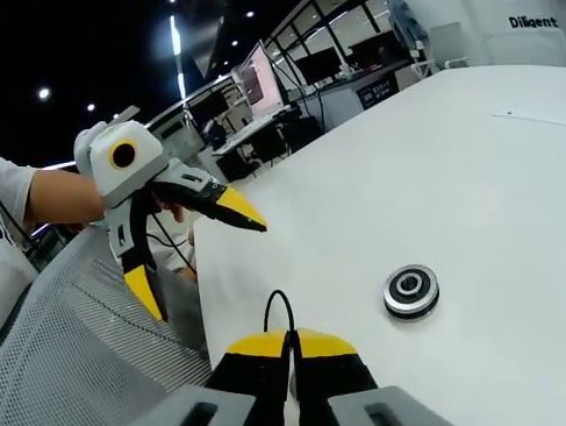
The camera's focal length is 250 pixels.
Depth to the point at (486, 176), please.
Approx. 21 cm.
Let me know the depth of the point at (222, 264).
Approx. 36 cm.
distance camera the point at (108, 133)
Approx. 18 cm.
Camera distance of the point at (187, 137)?
Approx. 448 cm.
Estimate how far from the lens the point at (489, 149) is.
Approx. 24 cm.
Can you measure the point at (140, 168) to the point at (187, 137)?
Approx. 485 cm.
